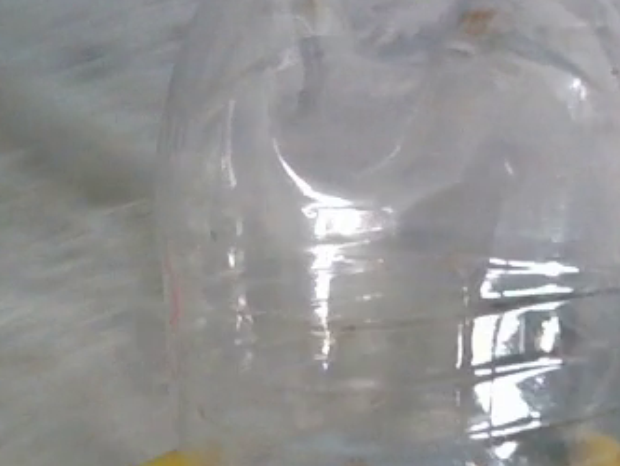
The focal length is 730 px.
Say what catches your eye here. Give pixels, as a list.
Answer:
- clear bottle [417,327]

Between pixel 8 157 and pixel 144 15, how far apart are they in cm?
15.7

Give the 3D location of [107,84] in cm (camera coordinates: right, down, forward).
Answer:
(-17.9, -13.2, 66.4)

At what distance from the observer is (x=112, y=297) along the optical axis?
0.554 metres

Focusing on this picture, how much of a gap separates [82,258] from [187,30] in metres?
0.206

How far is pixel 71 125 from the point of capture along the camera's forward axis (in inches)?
25.00

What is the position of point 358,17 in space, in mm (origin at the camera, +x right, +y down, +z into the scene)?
(40, -174, 585)

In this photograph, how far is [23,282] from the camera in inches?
20.70

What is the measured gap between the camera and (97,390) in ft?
1.659

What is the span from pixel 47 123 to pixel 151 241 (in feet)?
0.438

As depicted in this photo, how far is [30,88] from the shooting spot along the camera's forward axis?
2.090 feet

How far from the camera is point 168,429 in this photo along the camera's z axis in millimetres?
514

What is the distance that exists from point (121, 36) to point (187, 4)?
6.8 centimetres

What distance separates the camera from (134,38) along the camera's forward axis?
62.8cm

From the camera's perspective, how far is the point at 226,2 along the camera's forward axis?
0.592 m
